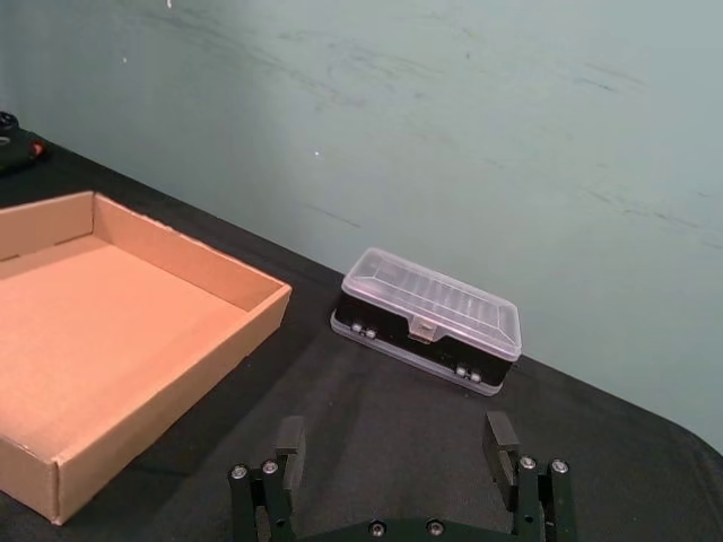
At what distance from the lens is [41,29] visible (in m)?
0.845

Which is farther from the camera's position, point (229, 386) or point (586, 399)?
point (586, 399)

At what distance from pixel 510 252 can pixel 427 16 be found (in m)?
0.359

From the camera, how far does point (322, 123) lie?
71.4 cm

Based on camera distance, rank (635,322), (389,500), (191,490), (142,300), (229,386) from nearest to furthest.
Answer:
(191,490), (389,500), (229,386), (142,300), (635,322)

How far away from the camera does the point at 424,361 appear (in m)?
0.370

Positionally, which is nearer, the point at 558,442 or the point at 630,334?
the point at 558,442

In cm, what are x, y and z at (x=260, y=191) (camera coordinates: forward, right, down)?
(79.8, -17.9, -14.5)

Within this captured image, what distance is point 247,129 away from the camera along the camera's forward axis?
2.506 ft

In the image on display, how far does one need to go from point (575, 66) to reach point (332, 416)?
0.543m

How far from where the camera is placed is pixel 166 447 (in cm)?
24.2

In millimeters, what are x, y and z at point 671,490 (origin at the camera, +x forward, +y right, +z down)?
(341, 240, 169)

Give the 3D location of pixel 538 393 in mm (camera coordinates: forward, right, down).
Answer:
(394, 158, 108)

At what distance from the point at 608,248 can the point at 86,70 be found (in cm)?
96.8

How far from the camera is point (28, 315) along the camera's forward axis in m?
0.291

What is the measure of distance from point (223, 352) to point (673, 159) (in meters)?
0.602

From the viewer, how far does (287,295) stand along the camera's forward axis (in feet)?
1.141

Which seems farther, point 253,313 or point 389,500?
point 253,313

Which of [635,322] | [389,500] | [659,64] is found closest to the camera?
[389,500]

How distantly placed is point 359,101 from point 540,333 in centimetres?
46.5

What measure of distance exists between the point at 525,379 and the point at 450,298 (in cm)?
10.7

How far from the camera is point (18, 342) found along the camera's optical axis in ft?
0.884

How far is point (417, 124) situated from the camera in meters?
0.665
